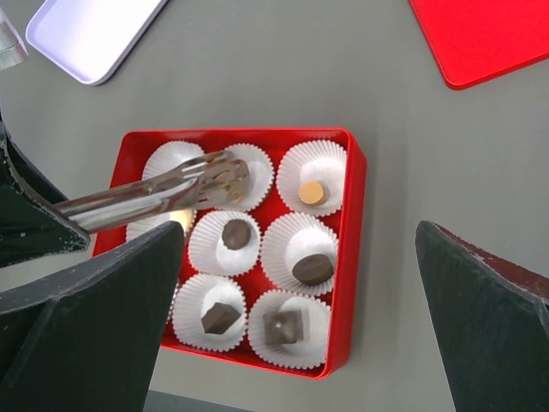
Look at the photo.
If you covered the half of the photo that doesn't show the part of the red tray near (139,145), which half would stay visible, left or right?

left

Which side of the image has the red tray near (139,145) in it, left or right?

left

